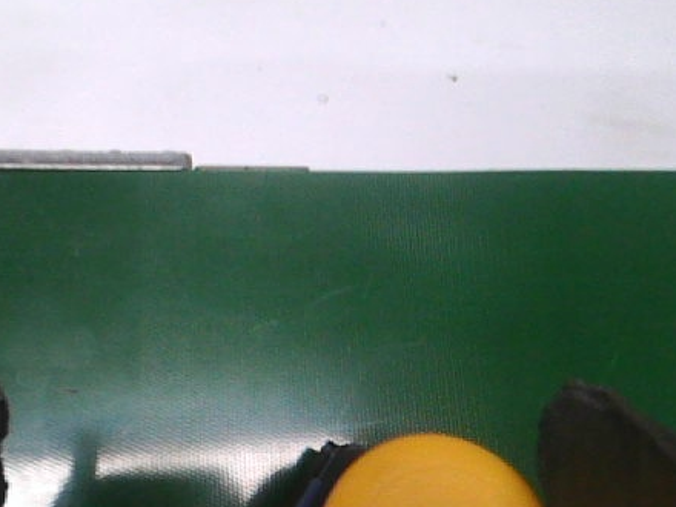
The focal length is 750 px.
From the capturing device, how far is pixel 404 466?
11.6cm

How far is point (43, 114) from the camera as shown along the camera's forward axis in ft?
0.904

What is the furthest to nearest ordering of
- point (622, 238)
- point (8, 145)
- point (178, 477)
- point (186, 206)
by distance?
point (8, 145), point (622, 238), point (186, 206), point (178, 477)

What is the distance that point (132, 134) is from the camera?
0.280m

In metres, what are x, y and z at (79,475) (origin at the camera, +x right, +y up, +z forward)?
(-0.062, -0.053, 0.177)

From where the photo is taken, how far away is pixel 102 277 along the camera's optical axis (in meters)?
0.192

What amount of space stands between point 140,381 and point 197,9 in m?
0.172

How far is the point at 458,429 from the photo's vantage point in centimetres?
19.7

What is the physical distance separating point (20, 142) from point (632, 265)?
0.210 meters

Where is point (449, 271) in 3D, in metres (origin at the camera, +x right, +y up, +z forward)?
(0.030, -0.005, 0.209)

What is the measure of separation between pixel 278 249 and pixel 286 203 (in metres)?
0.014

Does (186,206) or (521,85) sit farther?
(521,85)

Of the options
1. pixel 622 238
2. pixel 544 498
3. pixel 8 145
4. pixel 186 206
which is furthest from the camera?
pixel 8 145

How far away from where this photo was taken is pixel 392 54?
0.309 m

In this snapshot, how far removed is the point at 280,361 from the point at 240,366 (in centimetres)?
1.0

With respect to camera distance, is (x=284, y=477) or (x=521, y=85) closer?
(x=284, y=477)

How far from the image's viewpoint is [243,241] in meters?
0.201

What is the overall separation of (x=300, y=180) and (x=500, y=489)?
0.115 meters

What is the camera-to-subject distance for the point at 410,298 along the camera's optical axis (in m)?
0.205

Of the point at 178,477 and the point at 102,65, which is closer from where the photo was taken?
the point at 178,477

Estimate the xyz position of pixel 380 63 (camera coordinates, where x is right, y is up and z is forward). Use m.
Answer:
(0.017, 0.076, 0.306)

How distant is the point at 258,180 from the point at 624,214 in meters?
0.105

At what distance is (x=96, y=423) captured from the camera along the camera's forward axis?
0.181m
